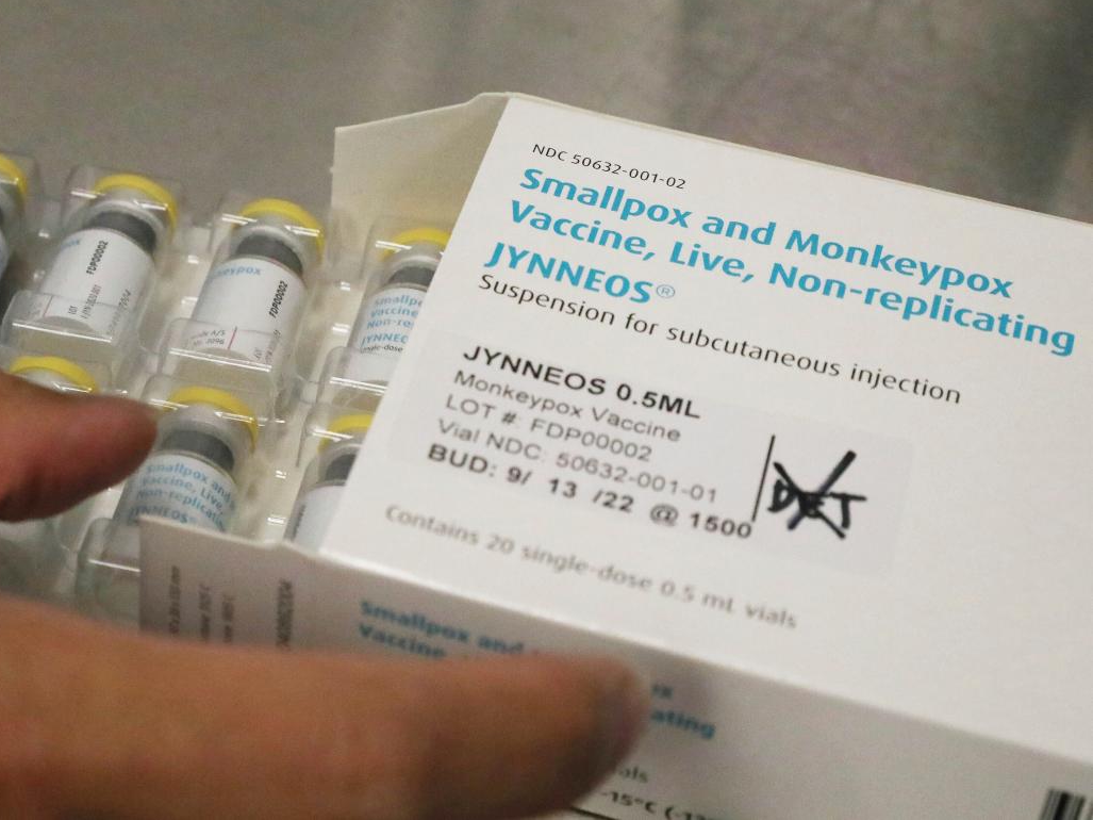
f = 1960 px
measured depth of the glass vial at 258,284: 29.6 centimeters
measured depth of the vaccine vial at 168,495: 27.2 centimeters
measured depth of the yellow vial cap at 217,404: 28.5 centimeters
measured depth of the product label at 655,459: 24.6 centimeters
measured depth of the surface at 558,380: 25.1 centimeters
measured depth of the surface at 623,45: 39.5 centimeters
